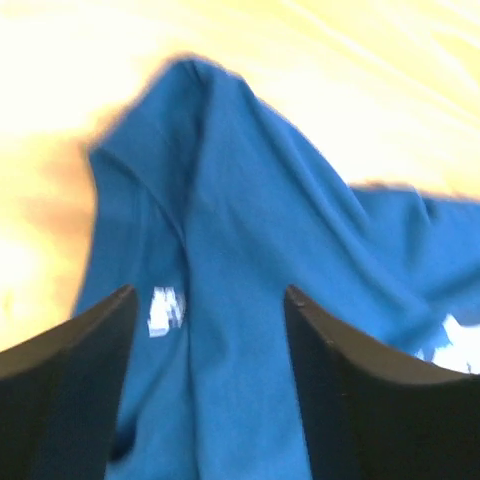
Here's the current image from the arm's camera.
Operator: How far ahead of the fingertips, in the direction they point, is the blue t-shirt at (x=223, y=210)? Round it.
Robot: roughly 3 in
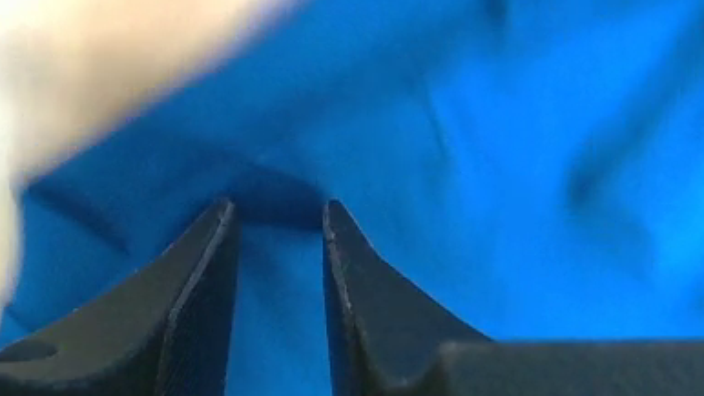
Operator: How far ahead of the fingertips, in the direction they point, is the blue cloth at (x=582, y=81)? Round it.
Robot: roughly 1 in
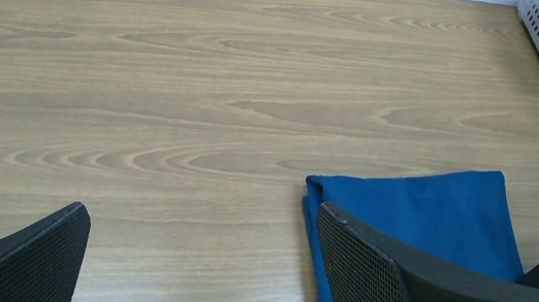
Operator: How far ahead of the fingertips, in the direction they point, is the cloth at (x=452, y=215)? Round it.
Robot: roughly 6 in
